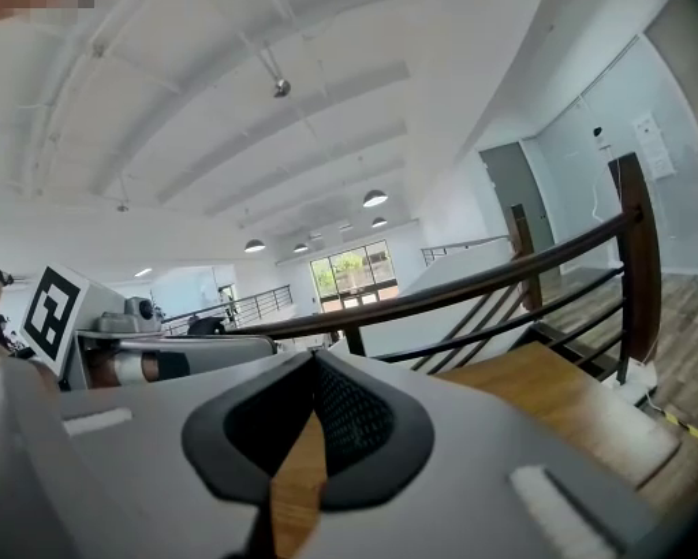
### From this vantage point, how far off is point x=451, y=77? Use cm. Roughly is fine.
159

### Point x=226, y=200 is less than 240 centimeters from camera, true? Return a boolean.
false

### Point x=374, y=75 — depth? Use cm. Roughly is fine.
237

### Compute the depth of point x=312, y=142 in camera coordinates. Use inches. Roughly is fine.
142

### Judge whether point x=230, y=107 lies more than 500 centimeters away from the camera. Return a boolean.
false

